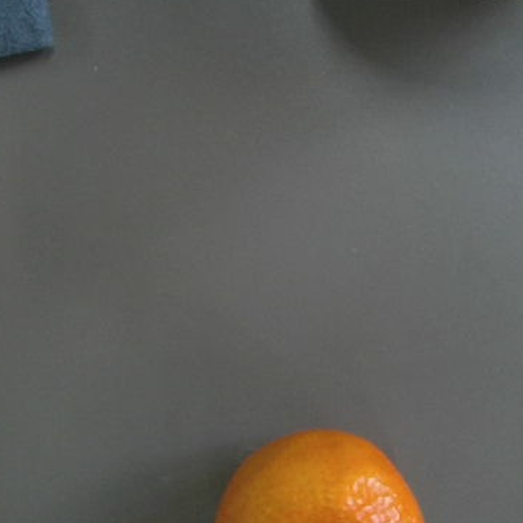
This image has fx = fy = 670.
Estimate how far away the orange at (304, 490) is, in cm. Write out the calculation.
True size ≈ 6.2 cm
Edge pixels: (225, 490), (410, 490)
Size in the image = 410 - 225 = 185 px
Distance from the camera = focal length × true size / size in the image = 670 × 6.2 / 185 = 22.5 cm
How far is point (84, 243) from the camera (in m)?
0.28
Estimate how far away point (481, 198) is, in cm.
27.5
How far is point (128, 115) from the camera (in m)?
0.28
